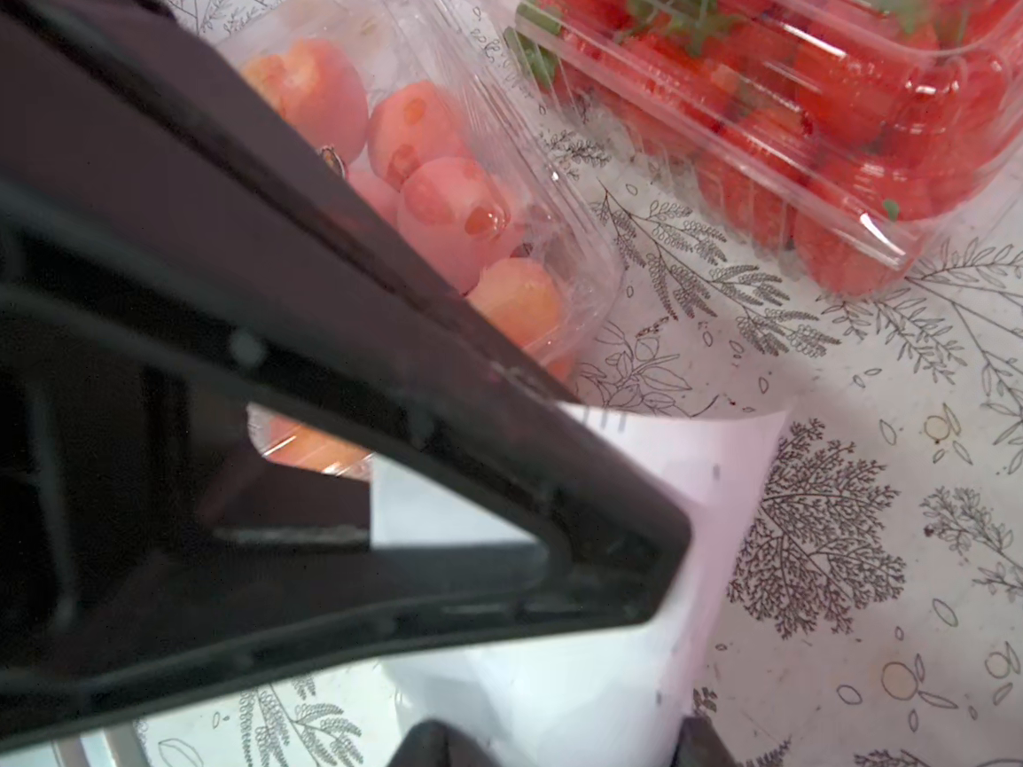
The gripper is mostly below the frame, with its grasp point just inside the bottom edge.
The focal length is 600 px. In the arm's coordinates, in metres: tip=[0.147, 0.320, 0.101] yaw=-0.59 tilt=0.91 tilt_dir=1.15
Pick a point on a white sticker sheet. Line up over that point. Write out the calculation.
White sticker sheet: pixel (718, 478)
Spot straight below the gripper: (559, 760)
Gap right in the picture ≈ 0.027 m
Gap up in the picture ≈ 0.031 m
Picture right, in the arm's axes = (cos(yaw), sin(yaw)) = (cos(-0.59), sin(-0.59)) = (0.831, -0.556)
Picture up, in the arm's axes = (-sin(yaw), cos(yaw)) = (0.556, 0.831)
Move = gap right * picture right + gap up * picture up = 0.027 * (0.831, -0.556) + 0.031 * (0.556, 0.831) = (0.040, 0.011) m
New position = tip + move = (0.147, 0.320) + (0.040, 0.011) = (0.187, 0.331) m
Length of the move = sqrt(0.040^2 + 0.011^2) = 0.041 m
Already lined up (within 0.02 m)? 0.041 >= 0.02, so no
